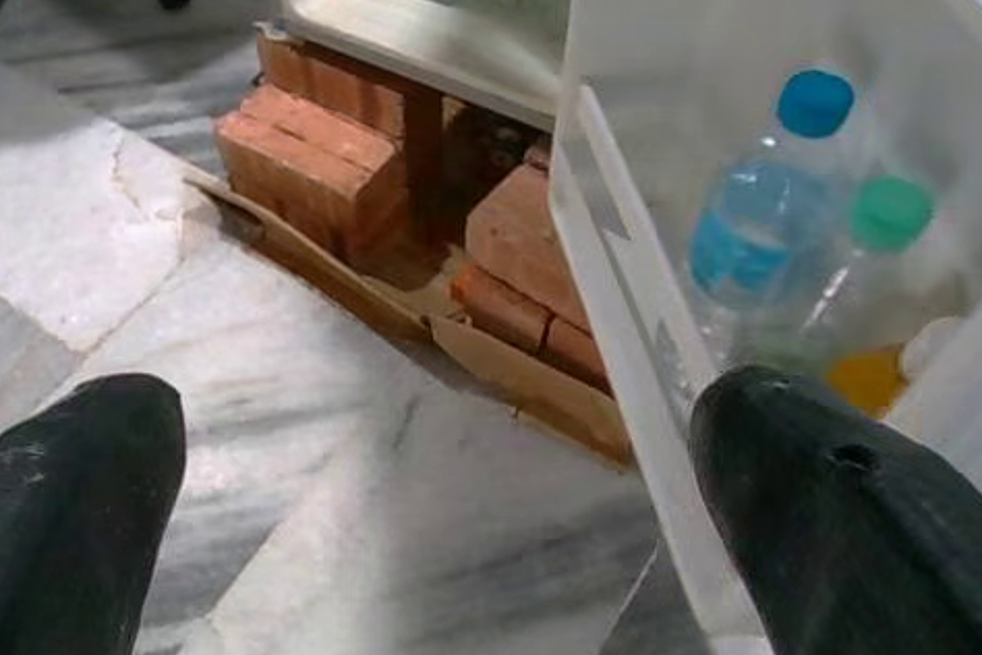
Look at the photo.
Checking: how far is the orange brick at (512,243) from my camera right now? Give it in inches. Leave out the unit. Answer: 30.0
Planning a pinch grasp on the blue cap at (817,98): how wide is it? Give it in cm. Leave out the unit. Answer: 3.0
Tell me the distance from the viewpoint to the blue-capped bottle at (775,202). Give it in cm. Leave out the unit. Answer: 41.3
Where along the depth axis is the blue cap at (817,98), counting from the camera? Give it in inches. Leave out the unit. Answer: 14.4
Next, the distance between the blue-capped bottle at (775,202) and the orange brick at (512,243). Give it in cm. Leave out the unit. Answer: 36.1
